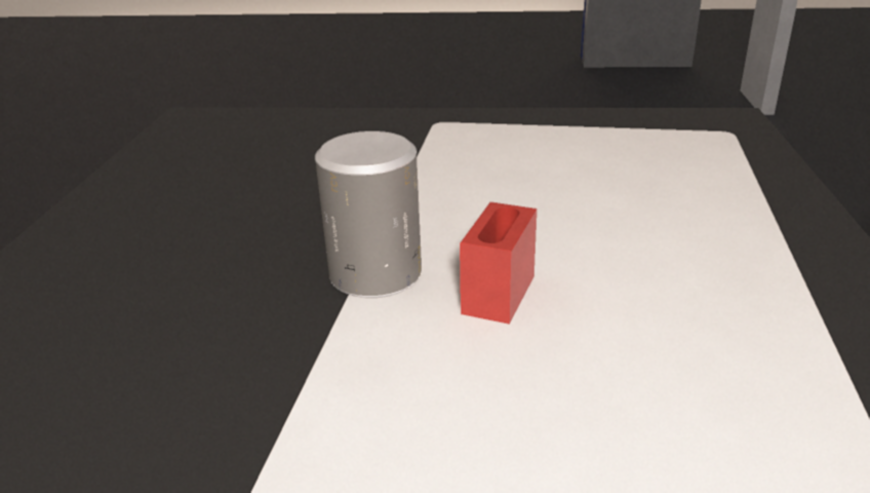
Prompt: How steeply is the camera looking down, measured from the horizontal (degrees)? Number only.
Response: 30

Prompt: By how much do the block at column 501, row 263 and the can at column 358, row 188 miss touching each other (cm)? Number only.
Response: 5

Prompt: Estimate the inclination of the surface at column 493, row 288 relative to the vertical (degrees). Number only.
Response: 0

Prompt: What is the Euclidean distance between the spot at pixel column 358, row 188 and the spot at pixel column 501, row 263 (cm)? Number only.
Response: 11

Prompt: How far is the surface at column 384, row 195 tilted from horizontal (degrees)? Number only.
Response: 90

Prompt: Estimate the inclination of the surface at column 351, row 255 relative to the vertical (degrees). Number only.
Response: 0

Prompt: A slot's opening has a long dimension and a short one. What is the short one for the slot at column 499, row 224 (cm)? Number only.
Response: 2

